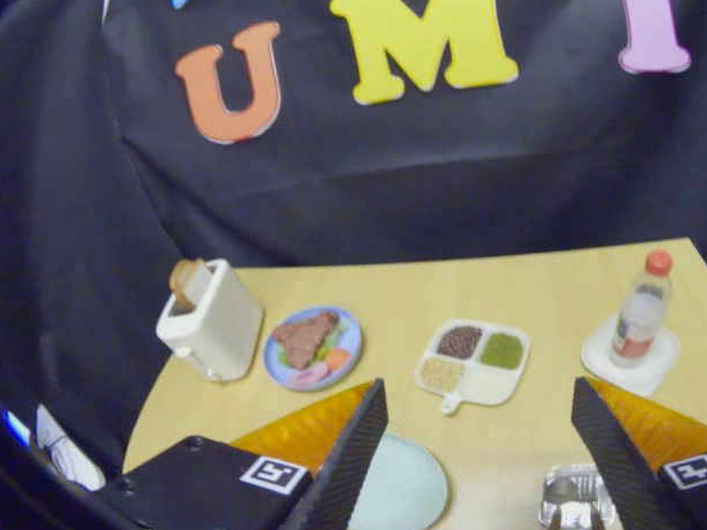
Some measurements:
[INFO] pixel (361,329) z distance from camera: 69.6 centimeters
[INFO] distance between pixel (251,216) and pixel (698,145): 109.1 centimeters
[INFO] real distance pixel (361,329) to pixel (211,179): 58.1 centimeters
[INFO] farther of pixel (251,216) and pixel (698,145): Pixel (251,216)
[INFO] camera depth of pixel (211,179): 89.7 centimeters
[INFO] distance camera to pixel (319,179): 80.8 centimeters
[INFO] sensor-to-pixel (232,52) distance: 65.2 centimeters
